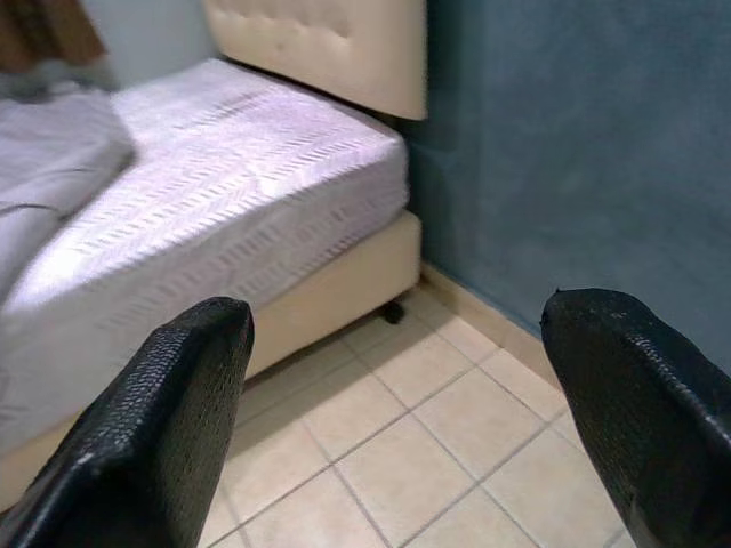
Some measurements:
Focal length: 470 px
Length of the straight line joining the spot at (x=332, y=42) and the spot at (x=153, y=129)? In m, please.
0.431m
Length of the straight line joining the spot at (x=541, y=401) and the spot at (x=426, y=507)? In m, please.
0.312m
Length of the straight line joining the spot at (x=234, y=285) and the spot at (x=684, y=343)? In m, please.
0.753m
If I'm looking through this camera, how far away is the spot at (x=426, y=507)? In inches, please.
31.2in
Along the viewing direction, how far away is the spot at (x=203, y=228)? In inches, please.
27.8in
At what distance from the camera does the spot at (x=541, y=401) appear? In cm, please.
91.7cm
